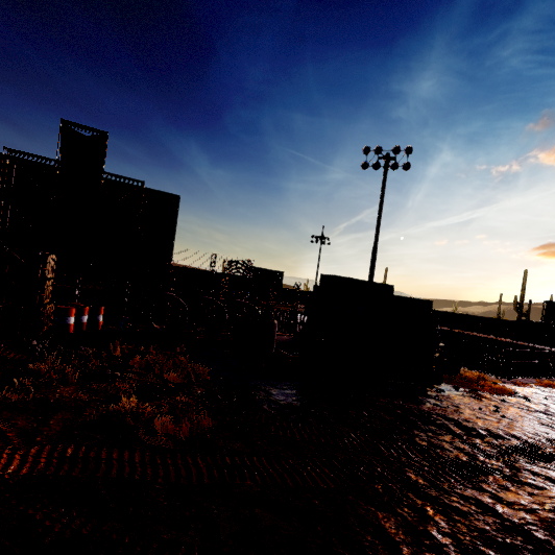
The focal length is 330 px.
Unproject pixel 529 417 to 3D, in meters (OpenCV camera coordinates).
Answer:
(6.86, 3.84, 8.83)

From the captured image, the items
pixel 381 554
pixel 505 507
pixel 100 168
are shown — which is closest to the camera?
pixel 381 554

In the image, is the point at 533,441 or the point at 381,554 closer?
the point at 381,554

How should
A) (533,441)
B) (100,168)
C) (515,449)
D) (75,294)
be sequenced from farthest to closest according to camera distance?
(100,168) > (75,294) > (533,441) > (515,449)

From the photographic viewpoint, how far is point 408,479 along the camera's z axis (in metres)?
4.83

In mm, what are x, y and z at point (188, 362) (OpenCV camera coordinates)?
(-2700, 2610, 10072)

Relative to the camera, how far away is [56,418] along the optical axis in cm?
545

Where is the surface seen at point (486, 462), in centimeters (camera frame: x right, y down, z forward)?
(368, 327, 568)

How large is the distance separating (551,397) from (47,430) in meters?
14.8

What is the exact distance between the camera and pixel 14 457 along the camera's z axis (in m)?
4.19

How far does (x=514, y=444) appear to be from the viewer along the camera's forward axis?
649cm

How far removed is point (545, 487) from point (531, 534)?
1.67 meters

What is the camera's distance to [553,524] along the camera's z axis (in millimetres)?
4035

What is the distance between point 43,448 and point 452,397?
9944 mm

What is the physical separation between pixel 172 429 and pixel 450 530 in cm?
413

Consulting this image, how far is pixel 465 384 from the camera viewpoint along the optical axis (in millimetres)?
11385

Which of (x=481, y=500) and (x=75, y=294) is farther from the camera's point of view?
(x=75, y=294)

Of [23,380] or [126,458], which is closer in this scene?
[126,458]

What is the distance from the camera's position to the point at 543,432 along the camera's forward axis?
24.7 ft

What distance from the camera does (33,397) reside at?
601 centimetres

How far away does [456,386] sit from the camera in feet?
35.2

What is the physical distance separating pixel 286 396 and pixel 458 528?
4.53m

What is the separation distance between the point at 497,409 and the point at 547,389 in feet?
19.7
